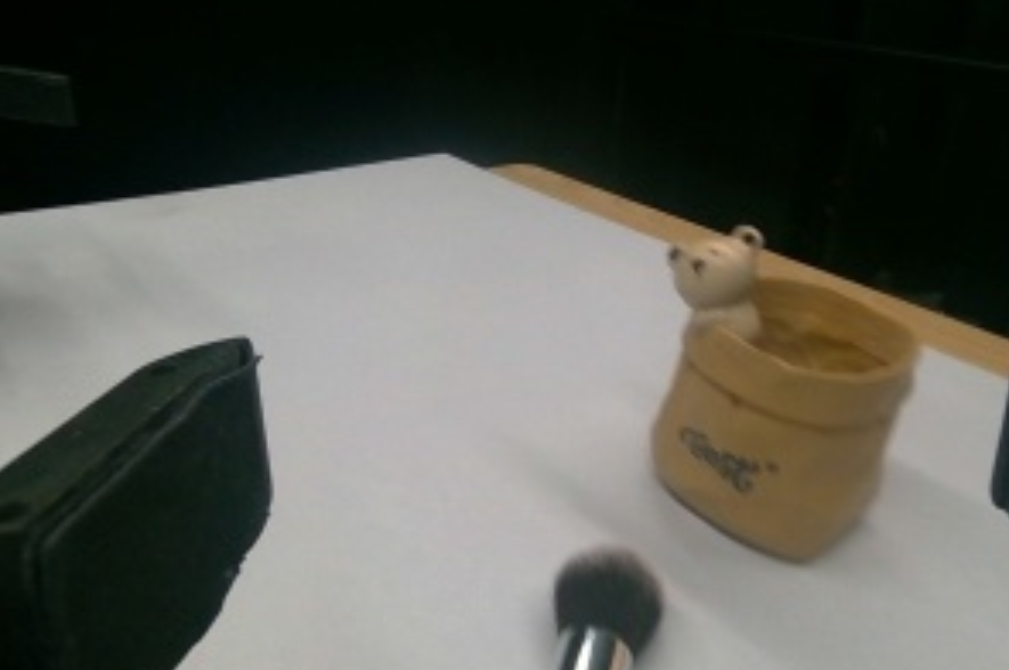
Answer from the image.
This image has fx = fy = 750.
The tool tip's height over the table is 5.2 inches.
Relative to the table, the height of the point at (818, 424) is 2.4 inches.
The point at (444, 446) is 0.0 inches above the table.
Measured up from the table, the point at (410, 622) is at 0.0 inches.
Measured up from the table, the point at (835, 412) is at 2.6 inches.
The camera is 7.3 inches above the table.
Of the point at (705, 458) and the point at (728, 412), the point at (705, 458) is lower.
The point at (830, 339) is 2.5 inches above the table.
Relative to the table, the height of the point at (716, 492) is 0.8 inches.
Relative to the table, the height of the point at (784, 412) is 2.4 inches.
